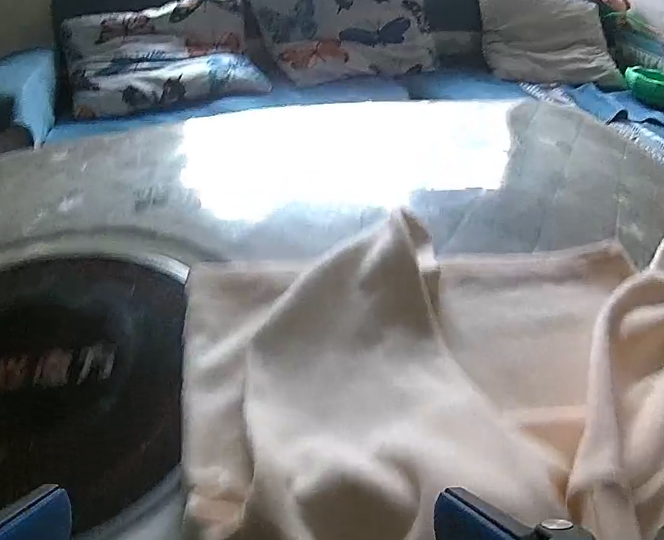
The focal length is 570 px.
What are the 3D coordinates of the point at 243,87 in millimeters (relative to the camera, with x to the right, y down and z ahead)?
(-251, -557, 1642)

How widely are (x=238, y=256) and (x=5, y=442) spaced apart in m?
0.18

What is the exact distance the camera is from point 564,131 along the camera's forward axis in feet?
1.92

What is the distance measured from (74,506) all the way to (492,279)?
26.1 centimetres

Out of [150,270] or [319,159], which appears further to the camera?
[319,159]

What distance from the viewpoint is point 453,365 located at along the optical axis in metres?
0.27

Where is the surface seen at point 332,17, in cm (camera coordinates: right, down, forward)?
(2.6, -87.8, 183.4)

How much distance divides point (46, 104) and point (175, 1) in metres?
0.64

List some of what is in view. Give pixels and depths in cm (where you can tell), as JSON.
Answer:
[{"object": "cream knit garment", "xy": [402, 396], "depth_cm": 25.2}, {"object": "glass-topped table", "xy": [112, 197]}, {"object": "round dark inset", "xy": [6, 396], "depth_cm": 25.2}]

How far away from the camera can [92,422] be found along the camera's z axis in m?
0.24

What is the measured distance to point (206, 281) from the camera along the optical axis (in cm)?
31.6

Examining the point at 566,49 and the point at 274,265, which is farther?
the point at 566,49

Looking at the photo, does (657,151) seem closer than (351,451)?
No

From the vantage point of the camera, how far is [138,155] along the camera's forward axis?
490 millimetres

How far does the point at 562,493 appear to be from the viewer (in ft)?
0.58

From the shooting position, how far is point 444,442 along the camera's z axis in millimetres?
198

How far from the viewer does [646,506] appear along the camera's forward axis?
184mm

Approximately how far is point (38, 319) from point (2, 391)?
59 mm
